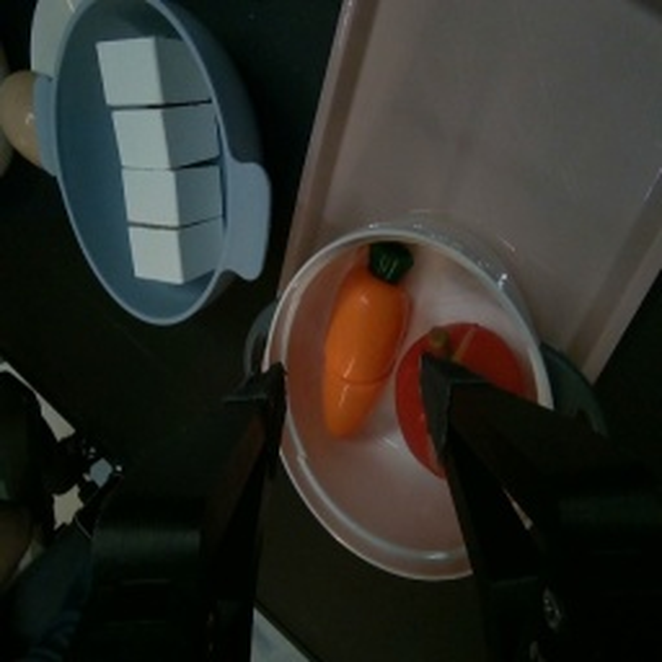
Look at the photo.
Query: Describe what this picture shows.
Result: A dark gripper reaches over a round container holding a carrot and a red item, next to a pale tray and a blue dish with a row of white blocks.
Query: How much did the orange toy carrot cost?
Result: I can't tell its price from the photo.
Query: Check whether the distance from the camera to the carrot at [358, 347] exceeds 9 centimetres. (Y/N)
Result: Y
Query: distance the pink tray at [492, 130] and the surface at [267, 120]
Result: Approximately 11.5 centimetres.
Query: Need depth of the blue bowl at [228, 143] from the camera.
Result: The camera is 16.9 centimetres from the blue bowl at [228, 143].
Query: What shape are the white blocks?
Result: They look like cubes.
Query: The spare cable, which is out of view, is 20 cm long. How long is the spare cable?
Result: 20 cm.
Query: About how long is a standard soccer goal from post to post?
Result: A standard soccer goal is about 7.32 metres wide.
